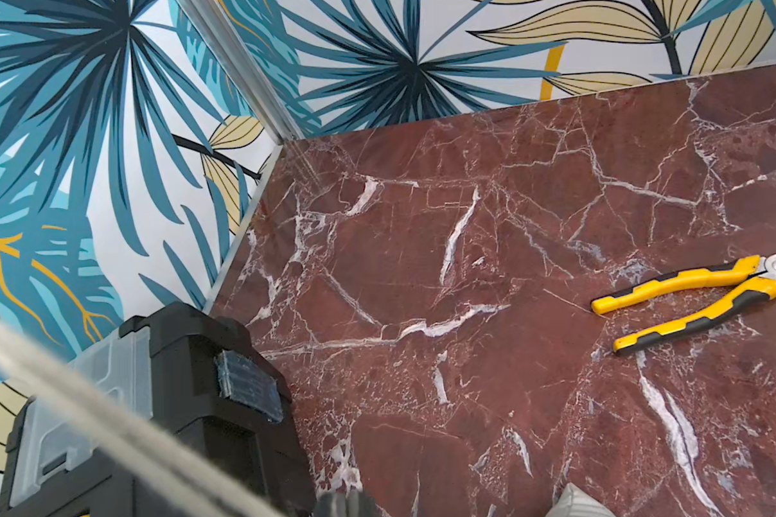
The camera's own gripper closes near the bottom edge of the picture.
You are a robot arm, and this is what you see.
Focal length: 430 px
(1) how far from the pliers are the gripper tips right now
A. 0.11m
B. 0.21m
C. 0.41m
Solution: C.
